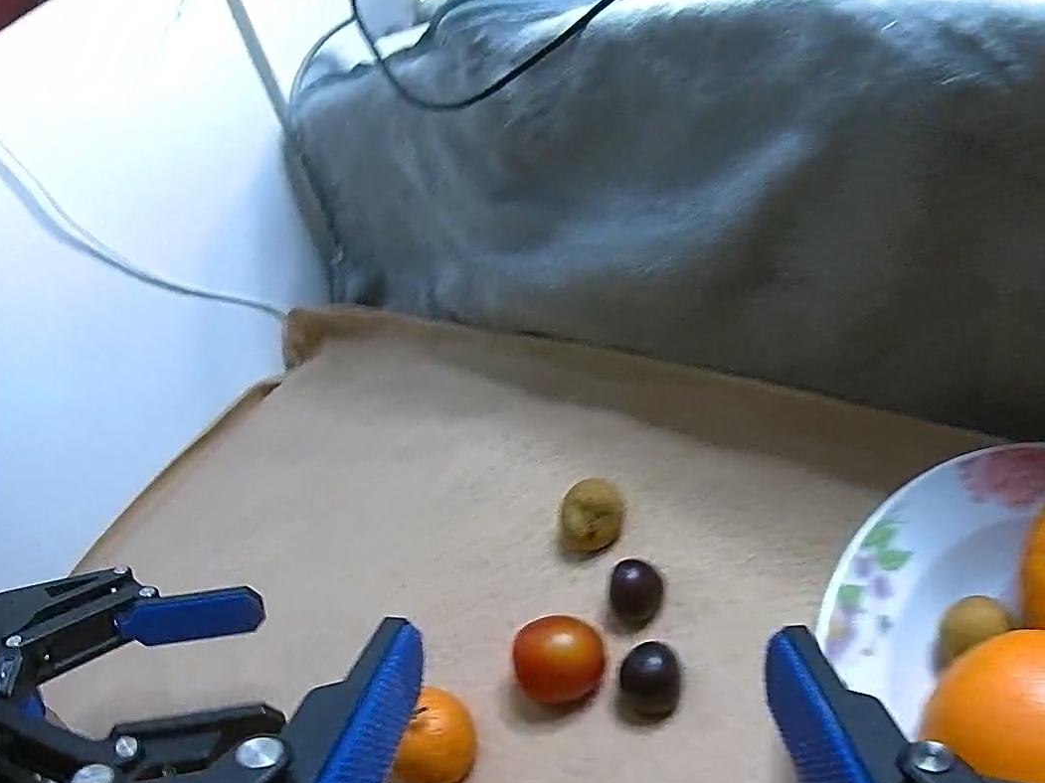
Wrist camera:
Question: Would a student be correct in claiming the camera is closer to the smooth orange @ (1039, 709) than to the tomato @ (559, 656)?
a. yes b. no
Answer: a

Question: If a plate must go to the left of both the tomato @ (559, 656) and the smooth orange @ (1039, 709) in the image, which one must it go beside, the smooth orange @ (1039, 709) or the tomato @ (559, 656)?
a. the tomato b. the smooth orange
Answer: a

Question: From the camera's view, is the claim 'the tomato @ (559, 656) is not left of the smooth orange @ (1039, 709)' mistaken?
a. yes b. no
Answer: a

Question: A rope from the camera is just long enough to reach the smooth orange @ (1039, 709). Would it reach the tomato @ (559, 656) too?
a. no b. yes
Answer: a

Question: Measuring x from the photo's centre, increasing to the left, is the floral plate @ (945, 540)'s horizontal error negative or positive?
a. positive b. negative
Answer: b

